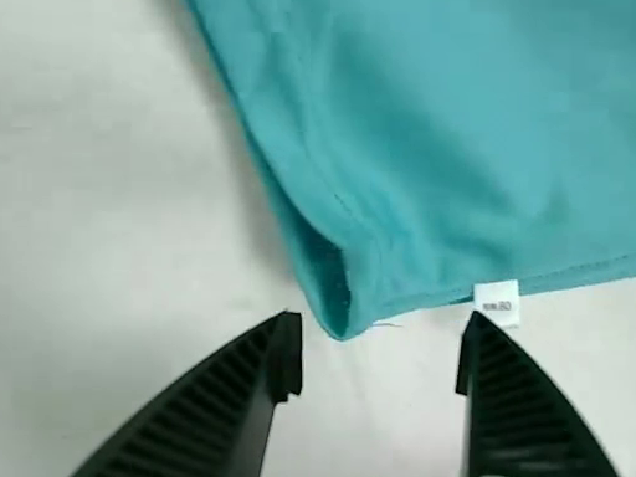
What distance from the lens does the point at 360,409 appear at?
0.210m

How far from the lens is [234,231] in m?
0.180

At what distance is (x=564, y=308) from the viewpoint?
192 millimetres

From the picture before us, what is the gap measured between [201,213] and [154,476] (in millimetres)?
104

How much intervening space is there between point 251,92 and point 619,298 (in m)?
0.140

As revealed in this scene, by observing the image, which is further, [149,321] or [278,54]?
[149,321]

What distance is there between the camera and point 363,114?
0.540 feet

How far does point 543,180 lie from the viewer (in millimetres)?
172

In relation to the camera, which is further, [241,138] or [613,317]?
[613,317]

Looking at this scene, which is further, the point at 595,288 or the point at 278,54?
the point at 595,288

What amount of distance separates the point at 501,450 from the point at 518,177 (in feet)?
0.348

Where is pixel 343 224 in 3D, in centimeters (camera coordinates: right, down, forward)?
(0.8, -0.4, 17.4)

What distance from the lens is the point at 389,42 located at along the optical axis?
15.6 centimetres

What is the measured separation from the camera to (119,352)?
0.200 meters

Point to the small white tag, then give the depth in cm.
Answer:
[498, 301], 18.8 cm

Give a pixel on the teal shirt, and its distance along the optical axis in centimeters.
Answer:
(467, 114), 16.4 centimeters

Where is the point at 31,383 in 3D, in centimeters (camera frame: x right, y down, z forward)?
(-10.4, 5.3, 20.6)

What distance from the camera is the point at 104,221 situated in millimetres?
179

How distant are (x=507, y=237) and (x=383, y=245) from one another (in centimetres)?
4.0
